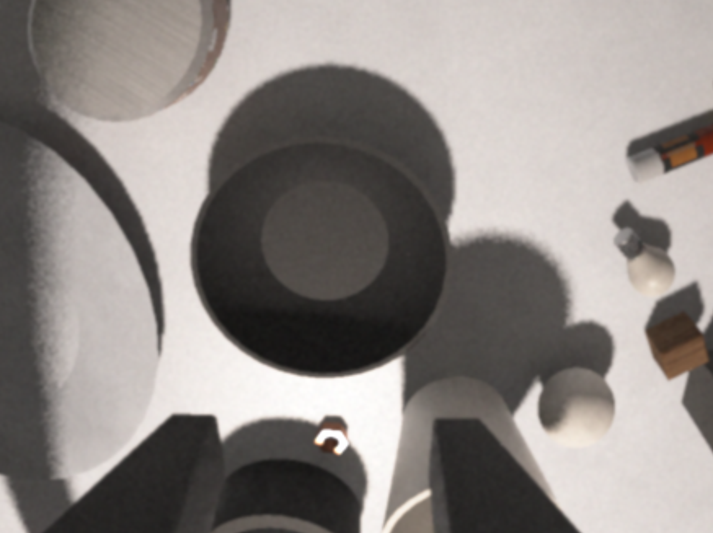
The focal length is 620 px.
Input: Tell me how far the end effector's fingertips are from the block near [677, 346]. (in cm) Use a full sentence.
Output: The block near [677, 346] lies roughly 26.1 cm from the fingertips.
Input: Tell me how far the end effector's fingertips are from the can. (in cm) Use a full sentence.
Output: The can lies roughly 20.6 cm from the fingertips.
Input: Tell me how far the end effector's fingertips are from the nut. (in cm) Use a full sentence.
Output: The nut lies roughly 26.5 cm from the fingertips.
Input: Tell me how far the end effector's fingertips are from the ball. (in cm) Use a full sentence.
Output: The ball lies roughly 23.4 cm from the fingertips.
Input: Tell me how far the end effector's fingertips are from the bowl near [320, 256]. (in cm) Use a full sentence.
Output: The bowl near [320, 256] lies roughly 21.1 cm from the fingertips.
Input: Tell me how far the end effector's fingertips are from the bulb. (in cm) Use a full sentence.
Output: The bulb lies roughly 23.8 cm from the fingertips.
